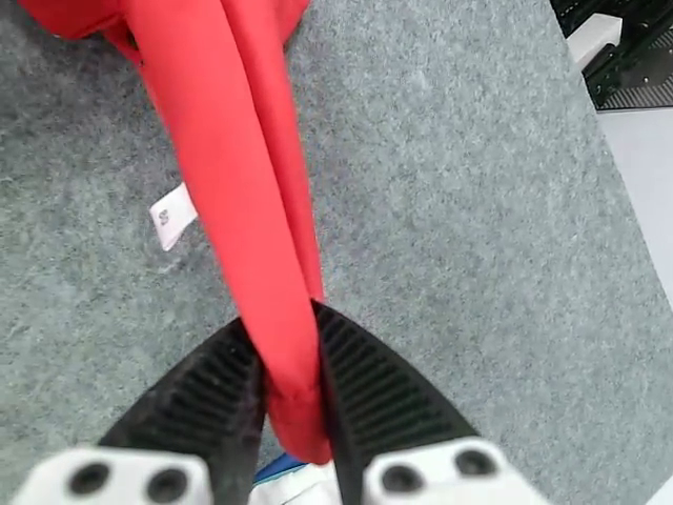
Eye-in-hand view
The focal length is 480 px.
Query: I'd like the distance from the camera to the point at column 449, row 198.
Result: 0.312 meters
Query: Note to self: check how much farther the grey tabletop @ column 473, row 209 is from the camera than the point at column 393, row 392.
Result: 0.224 meters
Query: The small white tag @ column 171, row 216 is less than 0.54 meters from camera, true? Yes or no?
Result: Yes
